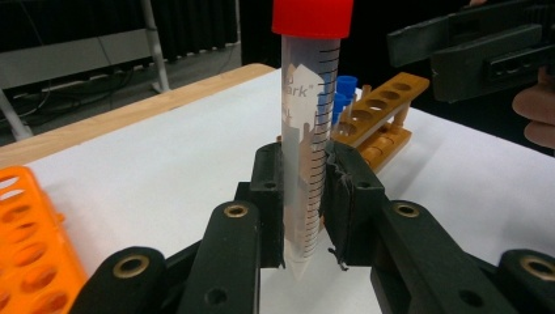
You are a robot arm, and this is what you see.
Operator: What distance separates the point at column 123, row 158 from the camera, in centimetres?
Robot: 33cm
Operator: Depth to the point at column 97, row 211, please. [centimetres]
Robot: 27cm
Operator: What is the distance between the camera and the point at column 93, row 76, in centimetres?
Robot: 190cm
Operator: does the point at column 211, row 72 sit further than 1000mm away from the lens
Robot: Yes
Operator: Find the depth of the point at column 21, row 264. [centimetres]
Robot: 18cm
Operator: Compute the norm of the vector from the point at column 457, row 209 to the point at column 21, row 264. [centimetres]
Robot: 36cm
